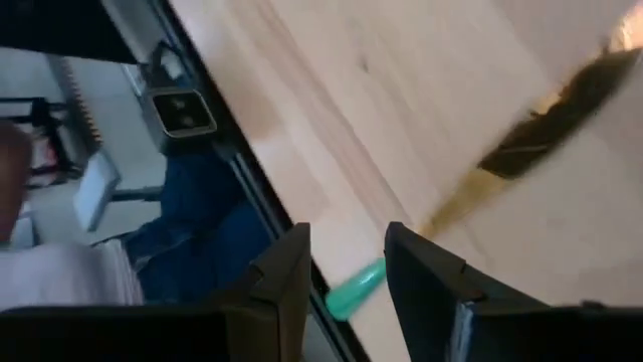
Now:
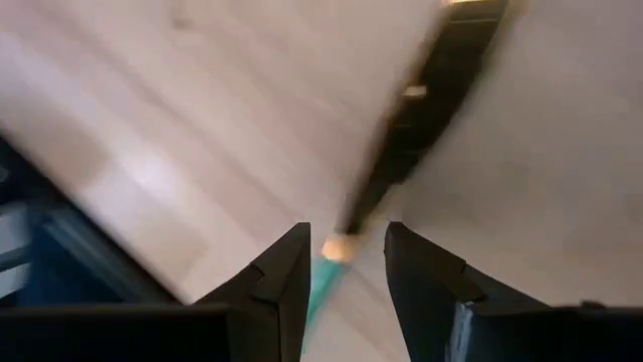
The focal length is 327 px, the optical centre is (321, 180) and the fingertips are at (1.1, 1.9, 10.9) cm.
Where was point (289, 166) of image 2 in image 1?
[406, 171]
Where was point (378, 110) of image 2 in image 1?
[476, 152]
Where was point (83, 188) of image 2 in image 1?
[255, 141]
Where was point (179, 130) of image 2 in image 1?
[339, 127]
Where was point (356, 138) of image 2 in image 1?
[456, 166]
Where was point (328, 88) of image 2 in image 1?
[446, 131]
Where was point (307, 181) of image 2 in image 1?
[415, 183]
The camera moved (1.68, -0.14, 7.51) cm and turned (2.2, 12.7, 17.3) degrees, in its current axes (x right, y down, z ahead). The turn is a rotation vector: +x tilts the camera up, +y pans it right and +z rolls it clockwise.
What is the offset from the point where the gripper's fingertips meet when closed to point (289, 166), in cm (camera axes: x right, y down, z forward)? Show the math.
Same point in image 1: (406, 171)
Lens distortion: small
Corrected for the turn = (406, 171) rotated by (-2.2, -12.7, -17.3) degrees = (328, 170)
Parallax in x = 328 − 289 = 39 px
Pixels from centre = 328 − 321 = 7 px
Depth = (focal length × move right − pixels from centre × move ahead) / parallax = (327 × 1.68 − 7 × 7.51) / 39 = (549.36 − 52.57) / 39 = 496.79 / 39 = 12.7 cm
Right of the camera = (x − centre x) × depth / focal length = (289 − 321) × 12.7 / 327 = -1.2 cm
Down from the camera = (y − centre y) × depth / focal length = (166 − 180) × 12.7 / 327 = -0.5 cm
From the fingertips = (right, down, depth) − fingertips = (-1.2, -0.5, 12.7) − (1.1, 1.9, 10.9) = (-2.3, -2.4, 1.8) cm
If I closed now, would that point be between the fingertips? no
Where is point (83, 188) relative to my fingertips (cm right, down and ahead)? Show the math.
Same point in image 1: (255, 141)
Lens distortion: small
Corrected for the turn = (255, 141) rotated by (-2.2, -12.7, -17.3) degrees = (168, 185)
Parallax in x = 168 − 83 = 85 px
Pixels from centre = 168 − 321 = -153 px
Depth = (focal length × move right − pixels from centre × move ahead) / parallax = (327 × 1.68 − (-153) × 7.51) / 85 = (549.36 − (-1149.03)) / 85 = 1698.39 / 85 = 20.0 cm
Right of the camera = (x − centre x) × depth / focal length = (83 − 321) × 20.0 / 327 = -14.6 cm
Down from the camera = (y − centre y) × depth / focal length = (188 − 180) × 20.0 / 327 = 0.5 cm
From the fingertips = (right, down, depth) − fingertips = (-14.6, 0.5, 20.0) − (1.1, 1.9, 10.9) = (-15.7, -1.4, 9.1) cm
If I closed now, would that point be between the fingertips? no
